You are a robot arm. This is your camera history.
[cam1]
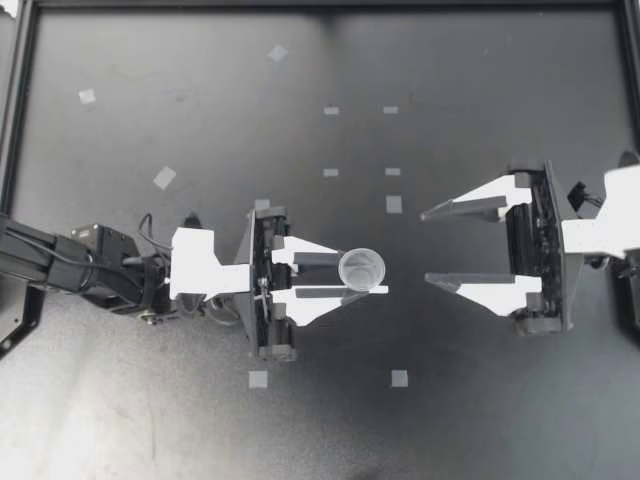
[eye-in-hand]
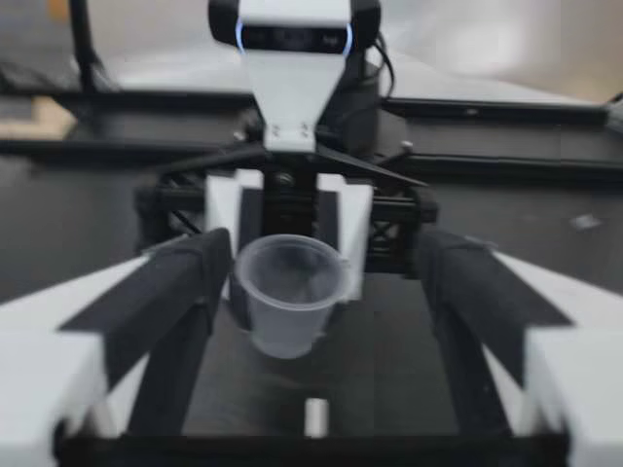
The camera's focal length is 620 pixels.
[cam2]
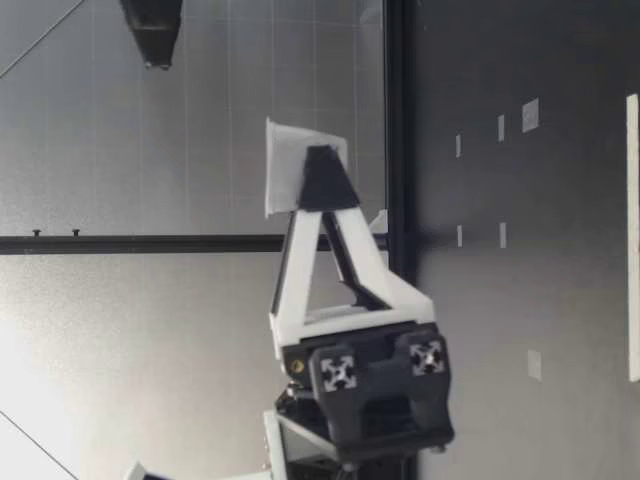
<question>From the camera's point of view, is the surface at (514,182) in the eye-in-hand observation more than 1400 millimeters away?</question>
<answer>Nope</answer>
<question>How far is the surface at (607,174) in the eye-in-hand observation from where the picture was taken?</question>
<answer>707 millimeters</answer>
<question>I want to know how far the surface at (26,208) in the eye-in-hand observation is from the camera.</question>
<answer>603 millimeters</answer>
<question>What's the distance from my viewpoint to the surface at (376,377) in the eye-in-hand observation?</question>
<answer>434 millimeters</answer>
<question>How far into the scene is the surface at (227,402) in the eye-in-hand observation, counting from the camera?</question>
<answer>407 millimeters</answer>
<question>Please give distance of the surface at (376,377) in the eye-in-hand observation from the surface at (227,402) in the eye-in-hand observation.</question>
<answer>105 millimeters</answer>
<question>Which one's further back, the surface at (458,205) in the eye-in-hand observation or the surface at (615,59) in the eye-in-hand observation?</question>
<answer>The surface at (615,59) in the eye-in-hand observation</answer>
